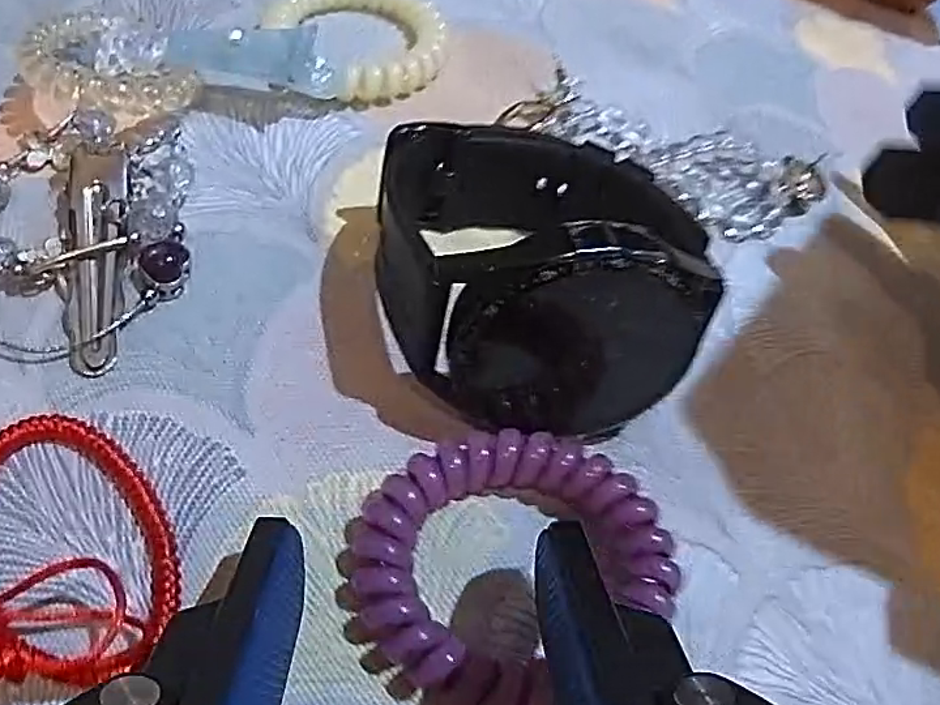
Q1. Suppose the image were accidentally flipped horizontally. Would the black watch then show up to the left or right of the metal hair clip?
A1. Left

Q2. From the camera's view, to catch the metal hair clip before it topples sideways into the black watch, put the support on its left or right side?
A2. Right

